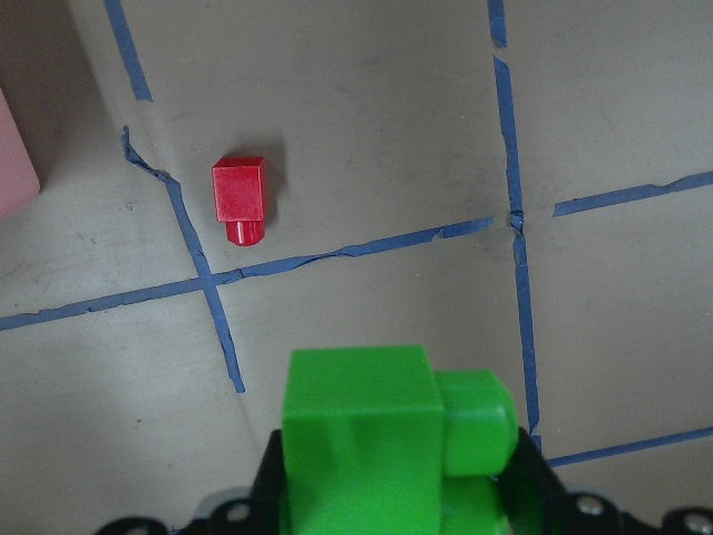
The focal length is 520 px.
viewer distance to pixel (155, 428):
44.1 cm
pixel (214, 373) vs pixel (104, 106) nearer:
pixel (104, 106)
pixel (115, 388) to pixel (214, 373) straight line:
8.3 cm
range pixel (155, 428) to pixel (80, 145):
23.8 cm
pixel (140, 289) to pixel (104, 106) dist:
13.3 cm
